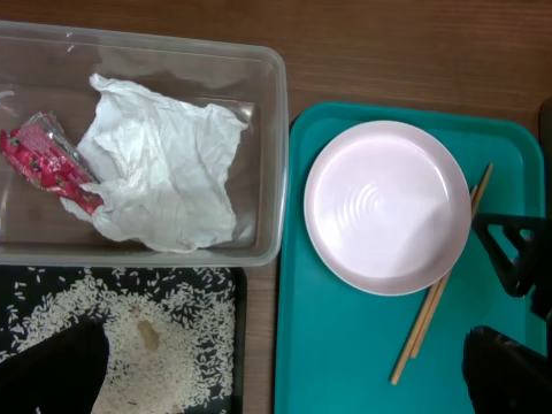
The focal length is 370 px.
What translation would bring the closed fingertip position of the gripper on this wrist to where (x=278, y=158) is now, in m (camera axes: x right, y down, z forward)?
(0.000, -0.075, 0.217)

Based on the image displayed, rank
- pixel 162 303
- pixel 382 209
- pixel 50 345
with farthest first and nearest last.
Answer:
pixel 382 209
pixel 162 303
pixel 50 345

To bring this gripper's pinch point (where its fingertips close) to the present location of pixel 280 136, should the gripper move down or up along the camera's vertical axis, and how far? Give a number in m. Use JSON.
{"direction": "up", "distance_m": 0.093}

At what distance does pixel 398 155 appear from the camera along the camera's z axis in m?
0.416

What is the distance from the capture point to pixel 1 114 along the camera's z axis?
0.383m

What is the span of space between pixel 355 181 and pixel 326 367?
0.202 meters

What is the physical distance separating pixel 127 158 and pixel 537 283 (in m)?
0.369

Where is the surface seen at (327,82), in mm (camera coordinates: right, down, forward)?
(59, -143, 428)

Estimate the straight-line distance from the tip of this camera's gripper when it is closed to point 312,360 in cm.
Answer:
32.2

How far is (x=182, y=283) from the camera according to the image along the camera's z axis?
383mm

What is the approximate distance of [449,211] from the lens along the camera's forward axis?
0.416 meters

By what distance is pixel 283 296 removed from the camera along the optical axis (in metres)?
0.388

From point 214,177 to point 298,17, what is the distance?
21.5 centimetres

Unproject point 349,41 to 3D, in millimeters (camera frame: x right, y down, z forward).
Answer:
(86, -194, 436)

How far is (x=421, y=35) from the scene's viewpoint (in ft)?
1.473

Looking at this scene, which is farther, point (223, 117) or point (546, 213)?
point (546, 213)

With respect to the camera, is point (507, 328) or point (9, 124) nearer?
point (9, 124)

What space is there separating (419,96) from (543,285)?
260 millimetres

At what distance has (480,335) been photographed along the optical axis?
0.088 metres

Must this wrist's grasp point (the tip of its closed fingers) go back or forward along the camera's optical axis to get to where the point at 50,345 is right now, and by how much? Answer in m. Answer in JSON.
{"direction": "back", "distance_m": 0.019}

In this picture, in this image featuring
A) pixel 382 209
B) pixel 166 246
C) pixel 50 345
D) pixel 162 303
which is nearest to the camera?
pixel 50 345

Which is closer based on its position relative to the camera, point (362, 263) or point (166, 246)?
point (166, 246)

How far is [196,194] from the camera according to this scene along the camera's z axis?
0.383 m

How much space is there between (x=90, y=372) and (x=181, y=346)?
308mm

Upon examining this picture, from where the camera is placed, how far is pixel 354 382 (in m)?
0.391

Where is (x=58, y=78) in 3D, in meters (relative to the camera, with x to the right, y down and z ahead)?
(-0.216, -0.127, 0.376)

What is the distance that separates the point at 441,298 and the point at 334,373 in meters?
0.146
